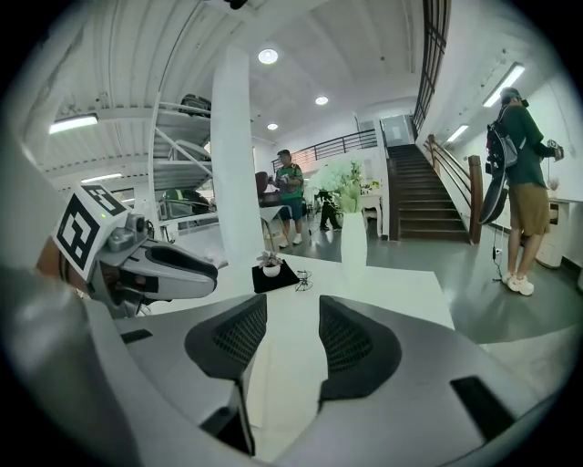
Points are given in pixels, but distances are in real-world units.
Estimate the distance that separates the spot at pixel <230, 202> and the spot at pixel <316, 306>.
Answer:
85.8 cm
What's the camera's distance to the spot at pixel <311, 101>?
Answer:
437.4 cm
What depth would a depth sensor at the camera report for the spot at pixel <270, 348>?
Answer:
20.8 cm
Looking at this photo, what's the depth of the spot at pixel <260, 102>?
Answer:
425.0 cm
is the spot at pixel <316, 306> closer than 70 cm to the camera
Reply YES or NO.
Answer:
YES
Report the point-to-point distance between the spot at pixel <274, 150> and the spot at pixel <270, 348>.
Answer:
801.8 cm
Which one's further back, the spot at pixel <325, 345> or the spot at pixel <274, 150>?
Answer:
the spot at pixel <274, 150>
